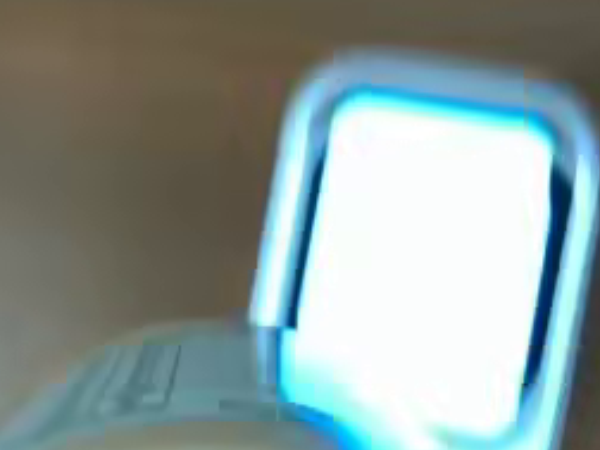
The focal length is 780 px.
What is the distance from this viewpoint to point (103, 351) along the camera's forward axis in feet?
0.842

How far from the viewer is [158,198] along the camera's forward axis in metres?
0.304

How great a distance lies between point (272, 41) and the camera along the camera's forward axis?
331mm

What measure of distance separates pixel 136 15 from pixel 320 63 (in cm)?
8.2

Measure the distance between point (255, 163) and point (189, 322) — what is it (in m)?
0.071

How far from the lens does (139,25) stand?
0.333 meters

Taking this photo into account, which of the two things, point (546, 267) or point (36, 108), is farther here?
point (36, 108)

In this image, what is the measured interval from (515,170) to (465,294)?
0.037 metres

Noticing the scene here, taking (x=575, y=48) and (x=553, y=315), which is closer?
(x=553, y=315)

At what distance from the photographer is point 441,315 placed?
218 millimetres

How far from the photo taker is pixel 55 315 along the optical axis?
28.5cm

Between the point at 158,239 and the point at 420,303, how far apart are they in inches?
4.73

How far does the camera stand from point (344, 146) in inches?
8.79

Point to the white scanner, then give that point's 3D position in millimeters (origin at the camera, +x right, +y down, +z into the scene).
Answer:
[429, 267], at (35, 12, 219)

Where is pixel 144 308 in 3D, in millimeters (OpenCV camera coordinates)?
(-60, 32, 288)

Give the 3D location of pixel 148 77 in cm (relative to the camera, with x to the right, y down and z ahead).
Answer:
(-6.4, -6.2, 32.4)

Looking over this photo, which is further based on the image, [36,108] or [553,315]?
[36,108]

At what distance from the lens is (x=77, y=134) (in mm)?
313
